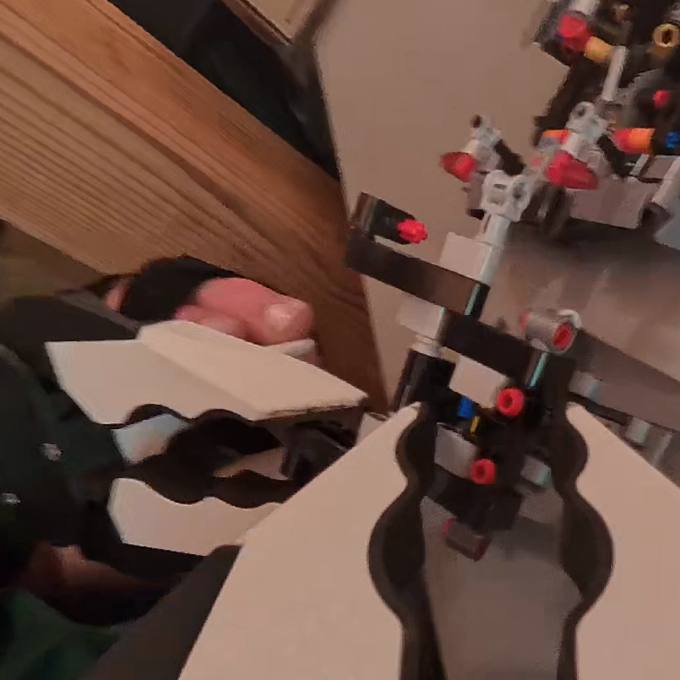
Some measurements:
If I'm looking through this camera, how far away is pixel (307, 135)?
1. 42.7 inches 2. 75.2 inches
1. 42.7 inches
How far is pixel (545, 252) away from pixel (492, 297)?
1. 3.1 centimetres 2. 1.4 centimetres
1. 3.1 centimetres
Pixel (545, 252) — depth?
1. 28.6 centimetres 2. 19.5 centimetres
1. 28.6 centimetres
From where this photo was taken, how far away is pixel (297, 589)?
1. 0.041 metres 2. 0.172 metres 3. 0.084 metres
3. 0.084 metres
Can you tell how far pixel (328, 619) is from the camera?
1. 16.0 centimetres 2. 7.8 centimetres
2. 7.8 centimetres
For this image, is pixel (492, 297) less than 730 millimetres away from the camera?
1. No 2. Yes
2. Yes
